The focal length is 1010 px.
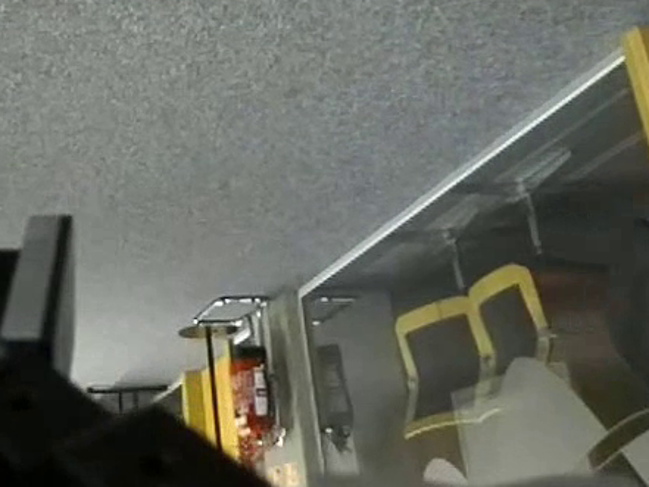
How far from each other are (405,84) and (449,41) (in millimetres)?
265

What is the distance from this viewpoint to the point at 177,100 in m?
3.050

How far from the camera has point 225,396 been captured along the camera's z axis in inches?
233.29

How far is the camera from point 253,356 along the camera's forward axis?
19.211 ft

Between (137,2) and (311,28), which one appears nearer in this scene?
(137,2)

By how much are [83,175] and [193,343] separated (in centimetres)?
303.6

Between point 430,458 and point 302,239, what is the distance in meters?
1.083

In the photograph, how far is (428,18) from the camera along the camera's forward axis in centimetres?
278.4

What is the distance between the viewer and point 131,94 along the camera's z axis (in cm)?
295.8

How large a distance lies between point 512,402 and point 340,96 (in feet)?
4.824

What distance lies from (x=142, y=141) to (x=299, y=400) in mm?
2495

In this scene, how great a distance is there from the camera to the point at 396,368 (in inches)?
196.37

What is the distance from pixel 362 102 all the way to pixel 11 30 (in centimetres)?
122.0

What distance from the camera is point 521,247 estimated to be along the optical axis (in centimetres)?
432.0

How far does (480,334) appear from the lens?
429.5 centimetres

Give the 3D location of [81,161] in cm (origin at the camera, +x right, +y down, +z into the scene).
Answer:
(-84.2, -28.3, 341.5)

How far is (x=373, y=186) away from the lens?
13.286 feet

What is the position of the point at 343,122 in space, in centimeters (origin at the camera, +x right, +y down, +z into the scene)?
(5.9, -40.8, 341.6)

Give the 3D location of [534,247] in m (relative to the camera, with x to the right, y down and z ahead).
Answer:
(0.819, 0.004, 4.269)
